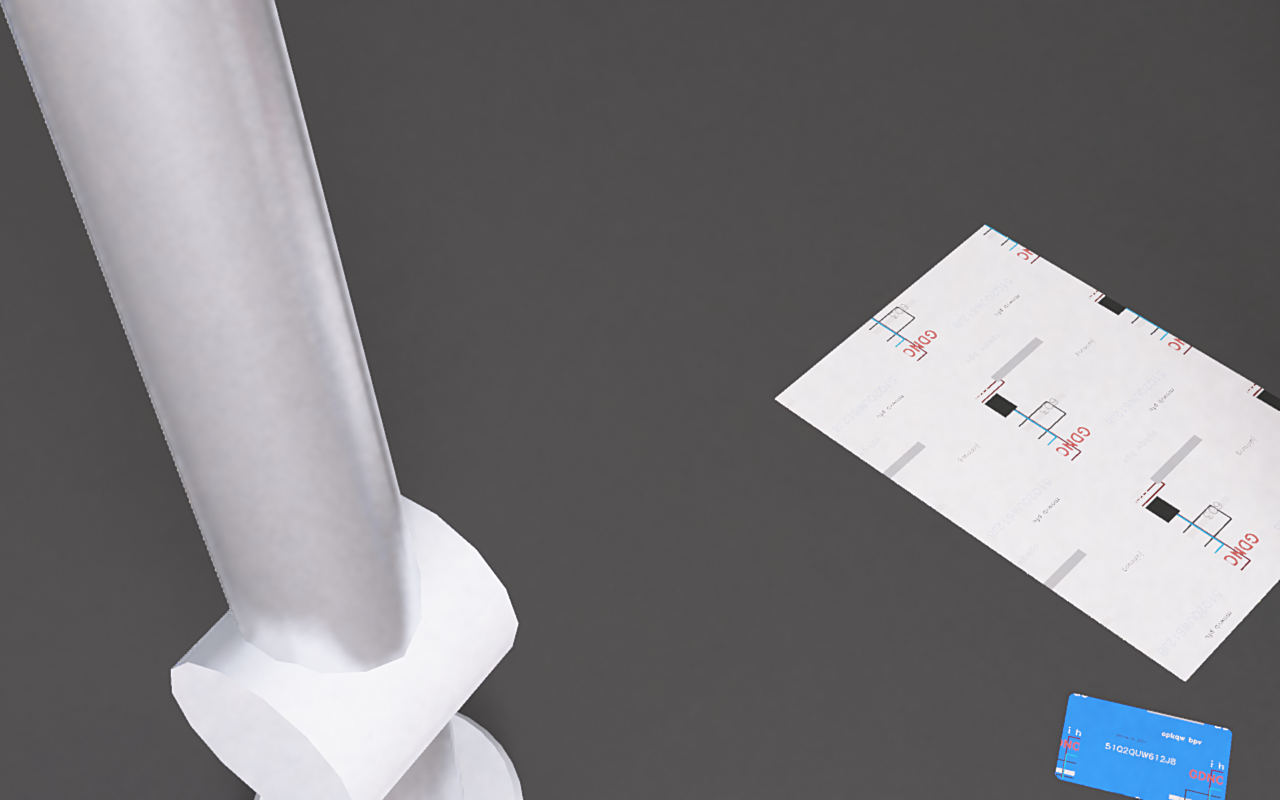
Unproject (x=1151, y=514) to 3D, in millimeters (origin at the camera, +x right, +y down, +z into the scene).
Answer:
(297, 66, 1128)

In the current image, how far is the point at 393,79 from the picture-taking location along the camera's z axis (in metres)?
1.401

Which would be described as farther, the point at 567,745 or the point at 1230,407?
the point at 1230,407

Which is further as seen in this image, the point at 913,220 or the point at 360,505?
the point at 913,220

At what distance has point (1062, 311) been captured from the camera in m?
1.235

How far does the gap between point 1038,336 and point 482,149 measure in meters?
0.405

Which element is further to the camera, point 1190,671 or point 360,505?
point 1190,671

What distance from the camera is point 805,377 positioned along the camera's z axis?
1204 mm

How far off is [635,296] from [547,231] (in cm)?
8.5

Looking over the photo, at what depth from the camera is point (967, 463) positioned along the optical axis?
115.6 centimetres

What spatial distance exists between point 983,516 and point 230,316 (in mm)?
588

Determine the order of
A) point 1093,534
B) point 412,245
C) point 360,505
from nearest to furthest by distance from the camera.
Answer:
point 360,505 < point 1093,534 < point 412,245

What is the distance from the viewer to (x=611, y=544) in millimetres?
1123

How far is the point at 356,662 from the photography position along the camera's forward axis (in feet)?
2.647

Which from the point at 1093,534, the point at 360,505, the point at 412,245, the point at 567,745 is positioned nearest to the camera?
the point at 360,505

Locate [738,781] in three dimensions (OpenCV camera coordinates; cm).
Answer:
(5.2, 20.0, 101.9)

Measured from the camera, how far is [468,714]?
1.050m

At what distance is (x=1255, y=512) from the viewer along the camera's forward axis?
1127 mm

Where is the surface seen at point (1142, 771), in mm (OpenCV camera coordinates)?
(263, 194, 1017)

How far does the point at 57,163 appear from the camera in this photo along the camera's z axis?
4.427 feet

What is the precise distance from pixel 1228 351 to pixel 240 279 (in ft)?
2.468

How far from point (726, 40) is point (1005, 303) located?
1.048 feet

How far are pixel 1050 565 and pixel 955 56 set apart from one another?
454mm
